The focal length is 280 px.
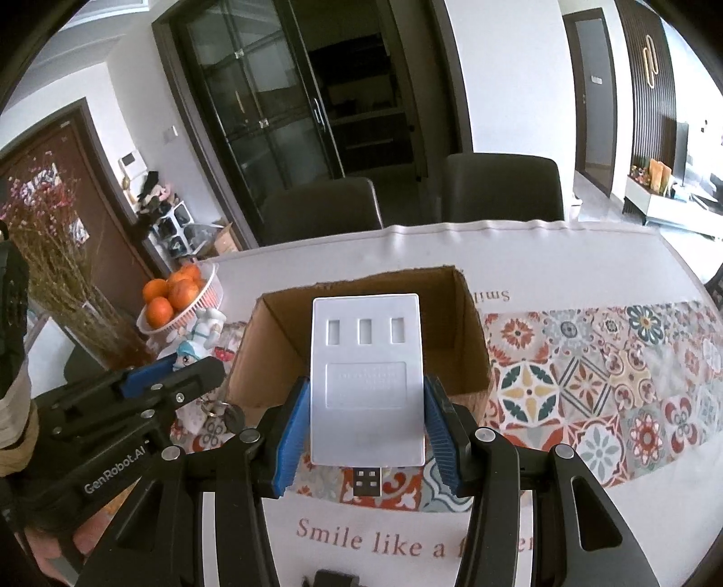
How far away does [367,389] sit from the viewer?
10.8cm

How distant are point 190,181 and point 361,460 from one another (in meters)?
2.029

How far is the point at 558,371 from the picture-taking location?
0.310 m

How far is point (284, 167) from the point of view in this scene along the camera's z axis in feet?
4.861

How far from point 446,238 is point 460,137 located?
92.3cm

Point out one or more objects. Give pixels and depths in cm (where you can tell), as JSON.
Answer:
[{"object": "flat white USB hub", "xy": [366, 375], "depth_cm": 11.0}, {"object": "patterned table runner", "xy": [610, 361]}]

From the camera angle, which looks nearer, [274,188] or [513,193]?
[513,193]

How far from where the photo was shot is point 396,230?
63.7 centimetres

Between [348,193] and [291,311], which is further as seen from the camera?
[348,193]

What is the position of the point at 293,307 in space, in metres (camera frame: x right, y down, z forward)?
(-0.087, -0.004, 0.330)

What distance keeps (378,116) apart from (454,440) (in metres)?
3.259

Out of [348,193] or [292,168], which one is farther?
[292,168]

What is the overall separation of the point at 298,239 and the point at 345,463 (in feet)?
2.452

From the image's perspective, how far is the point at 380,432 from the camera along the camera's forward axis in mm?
102

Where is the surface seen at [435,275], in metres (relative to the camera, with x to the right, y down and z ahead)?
(0.073, -0.037, 0.284)

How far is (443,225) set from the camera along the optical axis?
613 mm

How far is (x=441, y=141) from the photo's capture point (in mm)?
1317

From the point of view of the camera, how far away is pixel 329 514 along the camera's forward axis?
0.852 ft
